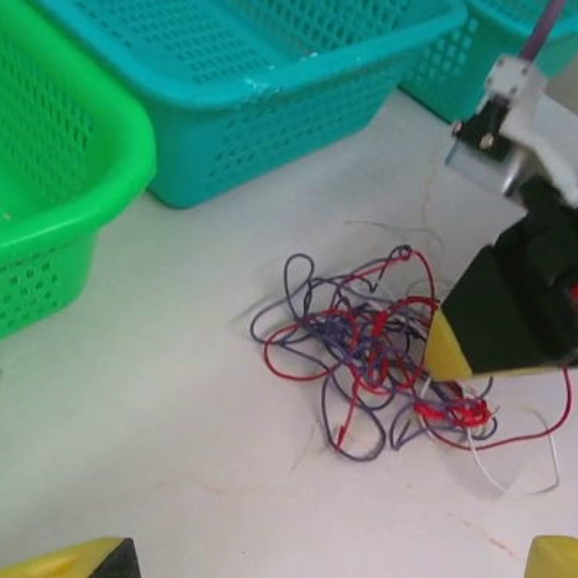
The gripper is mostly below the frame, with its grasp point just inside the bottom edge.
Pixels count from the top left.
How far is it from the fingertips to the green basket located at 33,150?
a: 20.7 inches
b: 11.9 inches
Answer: b
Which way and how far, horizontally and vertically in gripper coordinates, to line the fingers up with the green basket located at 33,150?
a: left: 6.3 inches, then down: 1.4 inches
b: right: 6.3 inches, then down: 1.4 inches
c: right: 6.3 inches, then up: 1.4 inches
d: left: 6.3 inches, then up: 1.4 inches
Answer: d
